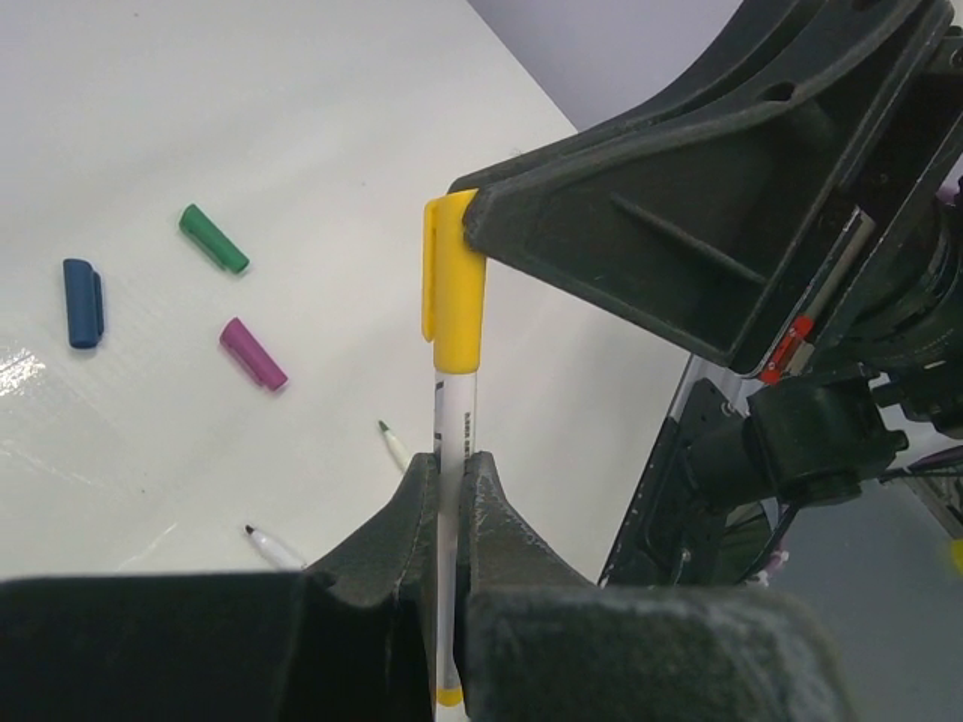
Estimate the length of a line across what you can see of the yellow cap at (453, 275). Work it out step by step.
Real size ≈ 3.9 cm
Edge pixels: (452, 372), (455, 193)
Size in the image = √((455 - 452)² + (372 - 193)²) = 179 px
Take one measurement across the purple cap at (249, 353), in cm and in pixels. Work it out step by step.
Real size ≈ 4.1 cm
Edge pixels: (226, 327), (280, 387)
Size in the image = √((280 - 226)² + (387 - 327)²) = 81 px
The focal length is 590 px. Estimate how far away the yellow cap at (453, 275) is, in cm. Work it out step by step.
Depth = focal length · real size / size in the image = 590 · 3.9 / 179 = 12.9 cm
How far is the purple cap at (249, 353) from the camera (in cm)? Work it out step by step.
Depth = focal length · real size / size in the image = 590 · 4.1 / 81 = 29.9 cm
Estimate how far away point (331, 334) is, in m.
0.342
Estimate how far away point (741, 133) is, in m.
0.138
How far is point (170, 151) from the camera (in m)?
0.329
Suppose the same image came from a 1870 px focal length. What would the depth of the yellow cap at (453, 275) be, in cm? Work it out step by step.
Depth = focal length · real size / size in the image = 1870 · 3.9 / 179 = 40.7 cm
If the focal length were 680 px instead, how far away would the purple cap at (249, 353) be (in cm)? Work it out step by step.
Depth = focal length · real size / size in the image = 680 · 4.1 / 81 = 34.4 cm
